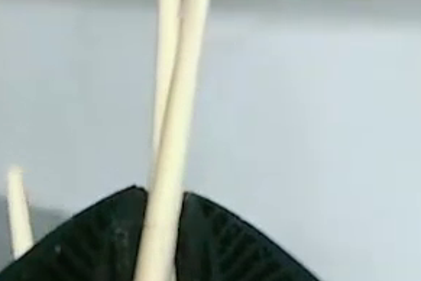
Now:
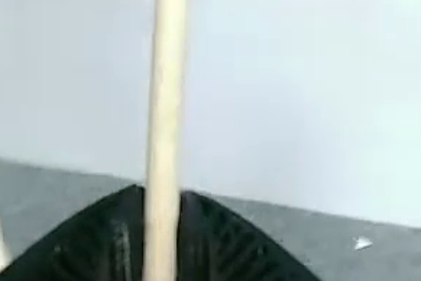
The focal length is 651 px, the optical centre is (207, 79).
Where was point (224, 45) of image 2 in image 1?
[282, 94]
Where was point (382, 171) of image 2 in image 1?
out of view
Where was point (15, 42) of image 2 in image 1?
[64, 75]
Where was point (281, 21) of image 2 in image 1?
[346, 72]
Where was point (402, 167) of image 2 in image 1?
out of view
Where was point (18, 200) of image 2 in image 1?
hidden
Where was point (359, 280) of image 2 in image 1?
out of view
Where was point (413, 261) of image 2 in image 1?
out of view
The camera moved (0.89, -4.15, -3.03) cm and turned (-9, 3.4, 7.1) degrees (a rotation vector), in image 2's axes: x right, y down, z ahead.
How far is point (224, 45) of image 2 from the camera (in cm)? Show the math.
Match in image 1: (282, 94)
Lens distortion: small
Without the rotation = (282, 94) rotated by (9, -3.4, -7.1) degrees = (239, -15)
Disparity in y = -15 − 45 = -60 px
Pixels from centre = -15 − 79 = -94 px
Depth = (focal length × move down − pixels from centre × move ahead) ÷ disparity = (651 × (-4.15) − (-94) × (-3.03)) ÷ (-60) = (-2701.65 − 284.82) ÷ (-60) = -2986.47 ÷ (-60) = 49.8 cm
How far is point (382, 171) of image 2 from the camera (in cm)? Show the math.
Match in image 1: out of view, so can't triangulate
Estimated depth ≈ 48.4 cm
